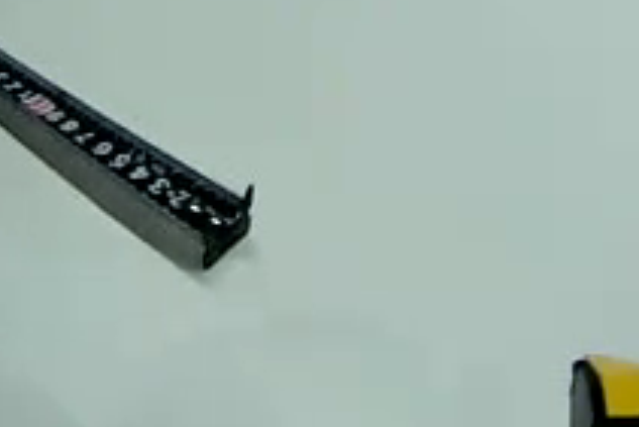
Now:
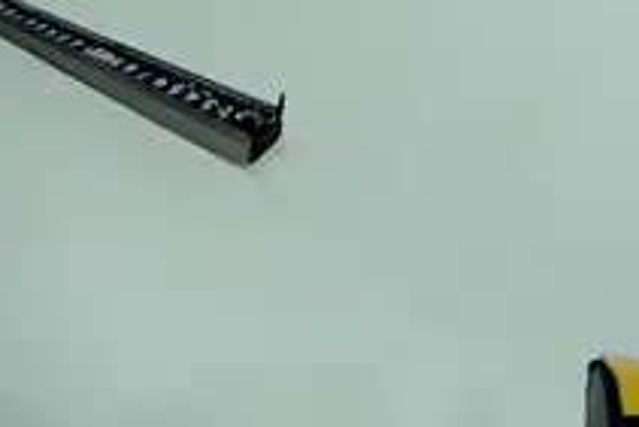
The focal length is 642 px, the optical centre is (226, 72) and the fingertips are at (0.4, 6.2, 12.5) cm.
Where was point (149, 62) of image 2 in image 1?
[94, 119]
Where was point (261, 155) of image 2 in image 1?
[218, 260]
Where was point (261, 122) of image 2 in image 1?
[221, 221]
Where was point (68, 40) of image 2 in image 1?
[5, 80]
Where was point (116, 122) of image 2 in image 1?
[53, 194]
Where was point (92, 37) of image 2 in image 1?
[32, 79]
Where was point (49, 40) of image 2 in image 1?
out of view
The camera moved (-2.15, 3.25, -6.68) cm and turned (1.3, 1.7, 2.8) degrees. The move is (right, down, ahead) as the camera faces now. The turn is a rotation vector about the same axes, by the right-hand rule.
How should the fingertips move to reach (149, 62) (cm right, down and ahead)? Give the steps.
Same point in image 1: (94, 119)
Lens distortion: small
Corrected for the turn = (94, 119) rotated by (-1.3, -1.7, -2.8) degrees = (77, 141)
Shift in y = 141 - 62 = 79 px
Pixels from centre = 141 - 72 = 69 px
Depth = (focal length × move down - pixels from centre × move ahead) / shift = (642 × 3.25 - 69 × (-6.68)) / 79 = (2086.5 - (-460.92)) / 79 = 2547.42 / 79 = 32.2 cm
Right of the camera = (x - centre x) × depth / focal length = (149 - 226) × 32.2 / 642 = -3.9 cm
Down from the camera = (y - centre y) × depth / focal length = (62 - 72) × 32.2 / 642 = -0.5 cm
From the fingertips = (right, down, depth) - fingertips = (-3.9, -0.5, 32.2) - (0.4, 6.2, 12.5) = (-4.3, -6.7, 19.7) cm
Is that point where the fingertips would close? no
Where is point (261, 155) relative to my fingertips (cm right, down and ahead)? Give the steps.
Same point in image 1: (218, 260)
Lens distortion: small
Corrected for the turn = (218, 260) rotated by (-1.3, -1.7, -2.8) degrees = (208, 277)
Shift in y = 277 - 155 = 122 px
Pixels from centre = 277 - 72 = 205 px
Depth = (focal length × move down - pixels from centre × move ahead) / shift = (642 × 3.25 - 205 × (-6.68)) / 122 = (2086.5 - (-1369.4)) / 122 = 3455.9 / 122 = 28.3 cm
Right of the camera = (x - centre x) × depth / focal length = (261 - 226) × 28.3 / 642 = 1.5 cm
Down from the camera = (y - centre y) × depth / focal length = (155 - 72) × 28.3 / 642 = 3.7 cm
From the fingertips = (right, down, depth) - fingertips = (1.5, 3.7, 28.3) - (0.4, 6.2, 12.5) = (1.1, -2.5, 15.8) cm
Is that point where the fingertips would close? no
